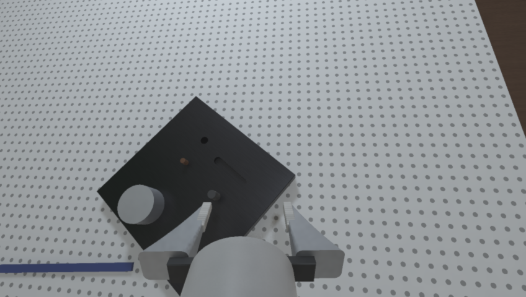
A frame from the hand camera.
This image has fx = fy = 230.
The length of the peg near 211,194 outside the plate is 1.8 centimeters.
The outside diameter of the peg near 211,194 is 0.9 centimeters.
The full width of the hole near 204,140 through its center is 1.0 centimeters.
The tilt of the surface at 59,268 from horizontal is 0°.
